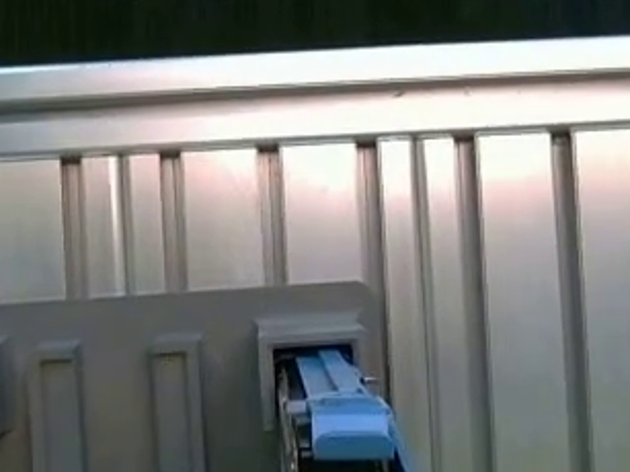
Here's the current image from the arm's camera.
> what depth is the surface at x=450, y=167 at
It's 33.0 centimeters away.
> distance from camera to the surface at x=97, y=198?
Looks like 32.1 centimeters.
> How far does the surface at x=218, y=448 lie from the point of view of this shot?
Close to 31.2 centimeters.
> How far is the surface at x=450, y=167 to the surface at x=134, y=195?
I get 12.8 centimeters.
